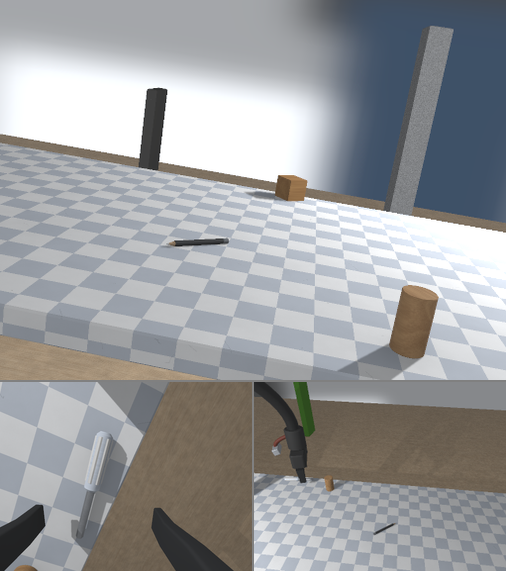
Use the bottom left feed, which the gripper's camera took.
Sideways distance, fingertips to the screwdriver at (94, 475)?
Answer:
4 mm left
In the direction the gripper is pointing, how far off is the screwdriver at (94, 475)?
Answer:
roughly 8 mm
In the camera on the hand, the screwdriver at (94, 475) is how much up or down from the gripper center line?
Answer:
40 mm up
